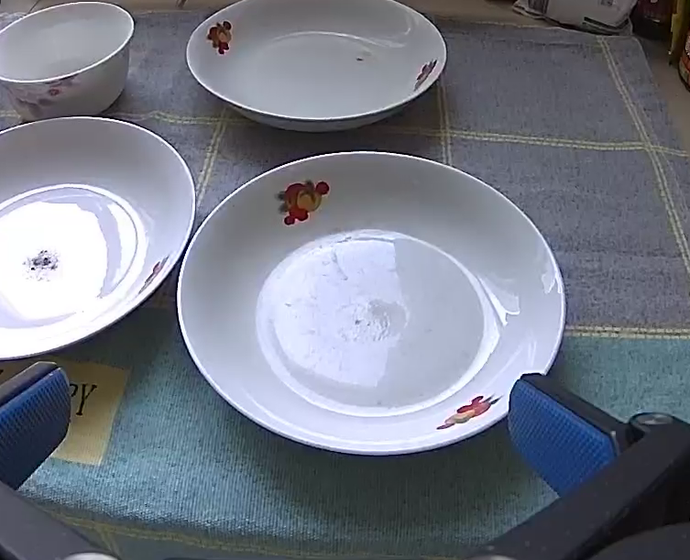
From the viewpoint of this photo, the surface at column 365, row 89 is forty-six centimetres away.
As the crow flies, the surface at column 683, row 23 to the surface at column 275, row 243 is thirty-nine centimetres.
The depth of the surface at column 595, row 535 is six centimetres.
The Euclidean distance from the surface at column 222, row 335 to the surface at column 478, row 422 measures twelve centimetres.
